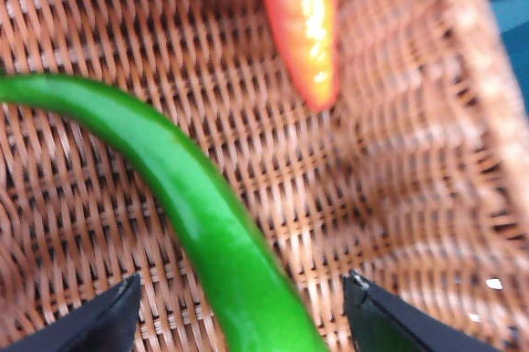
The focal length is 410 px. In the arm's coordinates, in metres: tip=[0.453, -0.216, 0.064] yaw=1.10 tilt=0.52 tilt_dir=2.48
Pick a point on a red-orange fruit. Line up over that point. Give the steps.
Red-orange fruit: pixel (305, 37)
Where the gripper would land: (242, 285)
Error right in the image ~ 0.024 m
Error up in the image ~ 0.091 m
Image right, in the arm's axes = (cos(yaw), sin(yaw)) = (cos(1.10), sin(1.10)) = (0.454, 0.891)
Image up, in the arm's axes = (-sin(yaw), cos(yaw)) = (-0.891, 0.454)
Move = error right * image right + error up * image up = 0.024 * (0.454, 0.891) + 0.091 * (-0.891, 0.454) = (-0.070, 0.063) m
Goal = tip + move = (0.453, -0.216) + (-0.070, 0.063) = (0.383, -0.153) m
Distance to move = sqrt((-0.070)**2 + 0.063**2) = 0.094 m
Already lined up (within 0.02 m)? 0.094 >= 0.02, so no
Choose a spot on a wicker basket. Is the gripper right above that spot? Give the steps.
Wicker basket: pixel (56, 220)
Where the gripper would land: (242, 285)
Error right in the image ~ -0.071 m
Error up in the image ~ 0.025 m
Image right, in the arm's axes = (cos(yaw), sin(yaw)) = (cos(1.10), sin(1.10)) = (0.454, 0.891)
Image up, in the arm's axes = (-sin(yaw), cos(yaw)) = (-0.891, 0.454)
Move = error right * image right + error up * image up = -0.071 * (0.454, 0.891) + 0.025 * (-0.891, 0.454) = (-0.055, -0.052) m
Goal = tip + move = (0.453, -0.216) + (-0.055, -0.052) = (0.398, -0.268) m
Distance to move = sqrt((-0.055)**2 + (-0.052)**2) = 0.076 m
Lined up (within 0.02 m)? 0.076 >= 0.02, so no
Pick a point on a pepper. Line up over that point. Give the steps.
Pepper: pixel (209, 231)
Where the gripper would land: (242, 285)
Error right in the image ~ -0.011 m
Error up in the image ~ 0.019 m
Image right, in the arm's axes = (cos(yaw), sin(yaw)) = (cos(1.10), sin(1.10)) = (0.454, 0.891)
Image up, in the arm's axes = (-sin(yaw), cos(yaw)) = (-0.891, 0.454)
Move = error right * image right + error up * image up = -0.011 * (0.454, 0.891) + 0.019 * (-0.891, 0.454) = (-0.022, -0.001) m
Goal = tip + move = (0.453, -0.216) + (-0.022, -0.001) = (0.431, -0.217) m
Distance to move = sqrt((-0.022)**2 + (-0.001)**2) = 0.022 m
Already lined up (within 0.02 m)? 0.022 >= 0.02, so no
